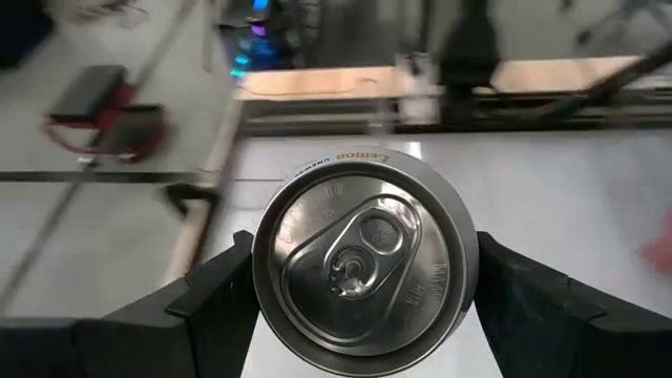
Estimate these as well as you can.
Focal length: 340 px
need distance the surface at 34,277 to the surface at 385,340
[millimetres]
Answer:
1956 millimetres
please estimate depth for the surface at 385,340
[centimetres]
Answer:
8.9 centimetres
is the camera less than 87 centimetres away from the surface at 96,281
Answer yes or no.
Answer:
no
